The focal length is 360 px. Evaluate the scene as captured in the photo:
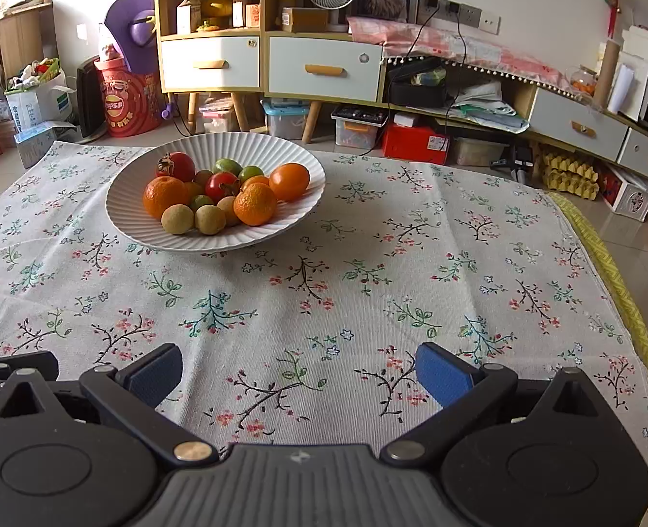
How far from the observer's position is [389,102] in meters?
1.087

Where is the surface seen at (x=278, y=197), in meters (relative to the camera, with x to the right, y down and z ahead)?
(-0.040, -0.058, 0.312)

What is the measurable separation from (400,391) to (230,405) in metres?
0.106

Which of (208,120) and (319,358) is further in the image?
(208,120)

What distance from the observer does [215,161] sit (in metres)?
0.378

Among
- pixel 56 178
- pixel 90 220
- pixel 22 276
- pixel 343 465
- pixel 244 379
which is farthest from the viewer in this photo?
pixel 56 178

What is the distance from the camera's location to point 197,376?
213 millimetres

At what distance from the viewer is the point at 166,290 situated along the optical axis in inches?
10.60

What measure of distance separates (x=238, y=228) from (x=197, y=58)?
1.038 meters

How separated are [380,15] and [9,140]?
5.868 ft

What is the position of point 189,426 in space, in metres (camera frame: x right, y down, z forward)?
(-0.078, 0.097, 0.188)

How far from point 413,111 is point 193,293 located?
1056 mm

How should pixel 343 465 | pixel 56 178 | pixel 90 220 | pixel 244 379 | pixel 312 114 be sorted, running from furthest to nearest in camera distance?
pixel 312 114 → pixel 56 178 → pixel 90 220 → pixel 244 379 → pixel 343 465

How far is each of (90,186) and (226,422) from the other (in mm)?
347

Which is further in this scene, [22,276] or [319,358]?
[22,276]

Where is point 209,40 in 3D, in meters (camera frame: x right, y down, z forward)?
(-0.365, -0.735, 0.981)

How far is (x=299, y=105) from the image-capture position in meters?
1.189

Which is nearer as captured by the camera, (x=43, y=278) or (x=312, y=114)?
(x=43, y=278)

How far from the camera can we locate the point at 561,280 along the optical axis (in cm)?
30.4

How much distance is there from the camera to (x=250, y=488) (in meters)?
0.047

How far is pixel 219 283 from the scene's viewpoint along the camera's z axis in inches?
10.93

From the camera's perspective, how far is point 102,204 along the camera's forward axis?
0.339 meters

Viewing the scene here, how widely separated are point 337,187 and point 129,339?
0.873 ft
